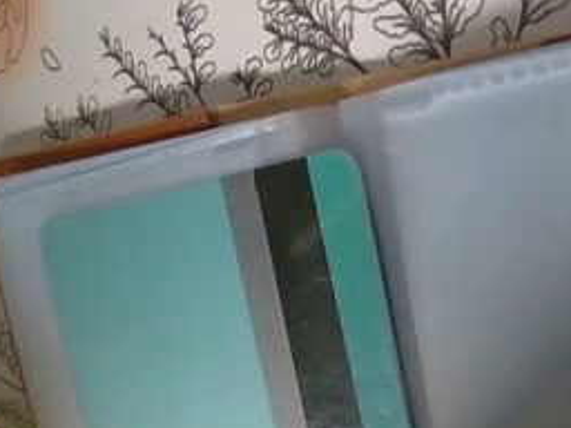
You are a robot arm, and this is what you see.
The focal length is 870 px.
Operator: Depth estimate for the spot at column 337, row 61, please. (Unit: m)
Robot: 0.100 m.
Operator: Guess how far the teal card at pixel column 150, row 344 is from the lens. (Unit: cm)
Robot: 11.6 cm.
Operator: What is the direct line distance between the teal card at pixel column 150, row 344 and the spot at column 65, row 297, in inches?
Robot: 0.7 in.
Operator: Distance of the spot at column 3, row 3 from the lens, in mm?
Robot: 142 mm.
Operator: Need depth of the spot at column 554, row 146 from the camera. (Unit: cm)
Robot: 7.8 cm.
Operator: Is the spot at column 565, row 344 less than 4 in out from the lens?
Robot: Yep.
